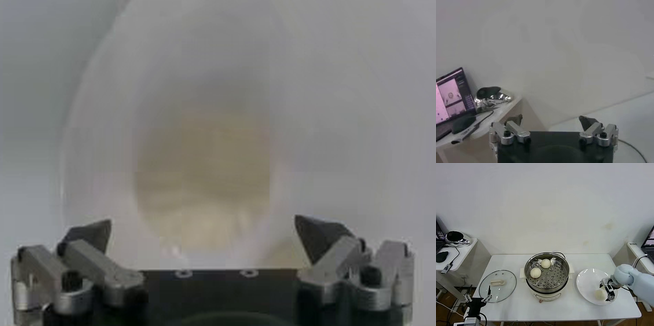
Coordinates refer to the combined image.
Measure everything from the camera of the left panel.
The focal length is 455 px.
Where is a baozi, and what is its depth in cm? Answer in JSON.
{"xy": [202, 172], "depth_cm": 27.2}
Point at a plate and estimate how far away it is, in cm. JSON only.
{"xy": [402, 69], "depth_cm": 27.9}
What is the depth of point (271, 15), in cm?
26.2
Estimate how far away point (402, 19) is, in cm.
27.1
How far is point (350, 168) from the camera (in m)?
0.285
